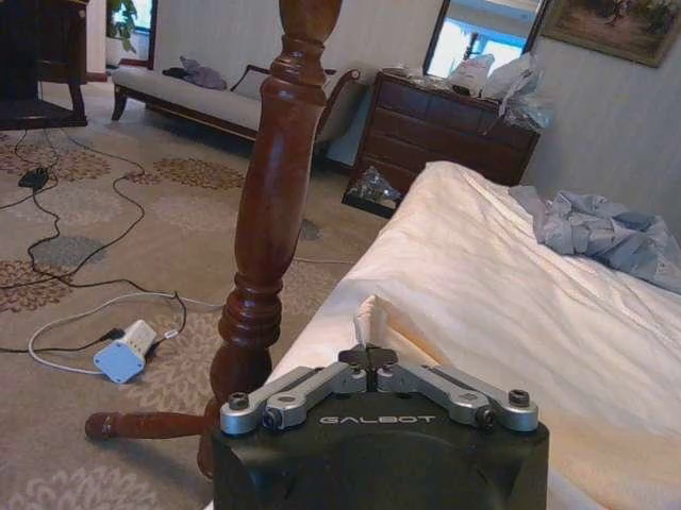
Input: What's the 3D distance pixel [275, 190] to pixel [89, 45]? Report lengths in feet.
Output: Just about 15.5 ft.
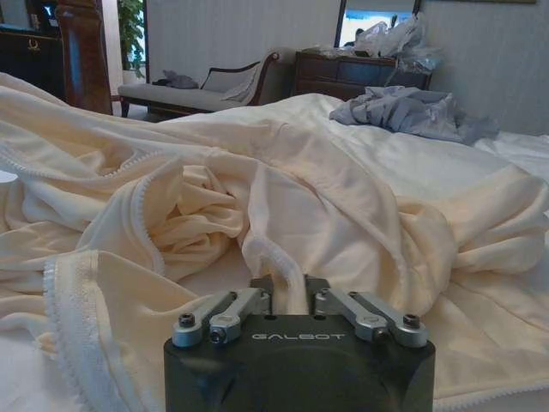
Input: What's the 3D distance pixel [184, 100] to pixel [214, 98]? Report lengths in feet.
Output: Just about 1.1 ft.
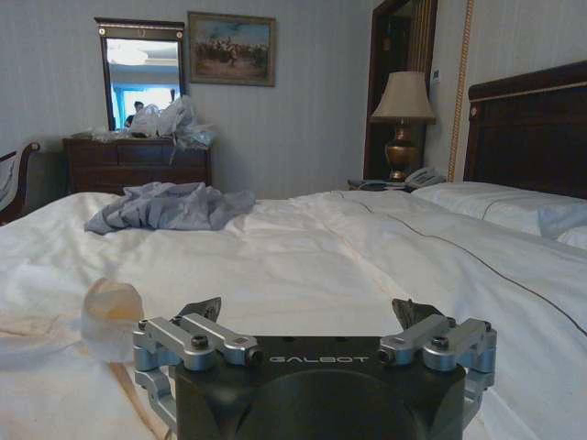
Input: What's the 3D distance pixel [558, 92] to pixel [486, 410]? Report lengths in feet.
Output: Just about 5.3 ft.
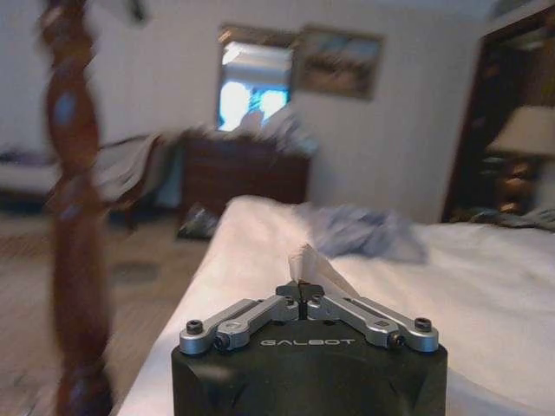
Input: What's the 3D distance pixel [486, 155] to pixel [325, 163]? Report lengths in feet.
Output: Just about 5.2 ft.
